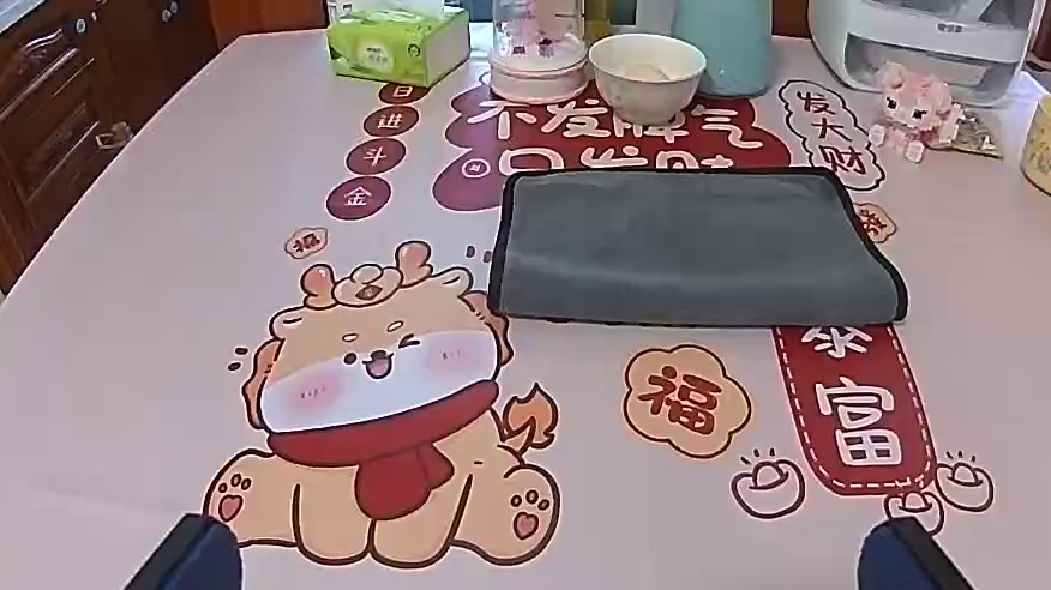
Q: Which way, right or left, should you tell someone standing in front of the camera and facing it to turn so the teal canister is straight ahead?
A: Left.
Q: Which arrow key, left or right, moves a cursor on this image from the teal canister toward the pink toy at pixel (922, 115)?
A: Right.
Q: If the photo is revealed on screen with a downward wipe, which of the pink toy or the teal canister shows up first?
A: The teal canister.
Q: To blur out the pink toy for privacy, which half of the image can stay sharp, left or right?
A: Left.
